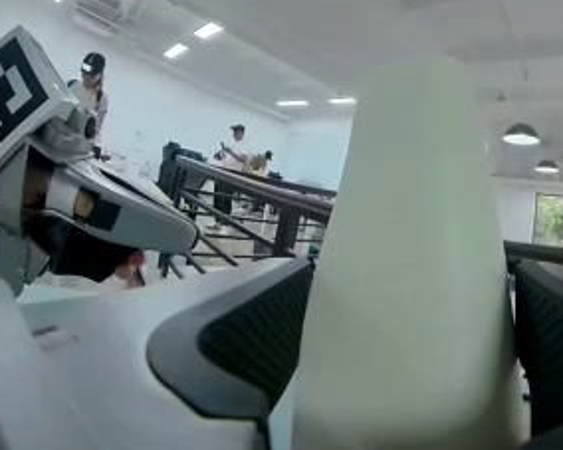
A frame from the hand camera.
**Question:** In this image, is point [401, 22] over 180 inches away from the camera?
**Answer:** No.

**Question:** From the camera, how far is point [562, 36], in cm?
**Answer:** Around 207.6 centimeters.

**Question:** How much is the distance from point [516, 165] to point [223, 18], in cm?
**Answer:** ~603.5 centimeters

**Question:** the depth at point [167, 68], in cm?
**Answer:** The depth is 676.7 centimeters.

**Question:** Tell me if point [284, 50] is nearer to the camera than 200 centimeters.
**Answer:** No.

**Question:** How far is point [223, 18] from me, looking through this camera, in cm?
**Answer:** It's roughly 224.7 centimeters from the lens.

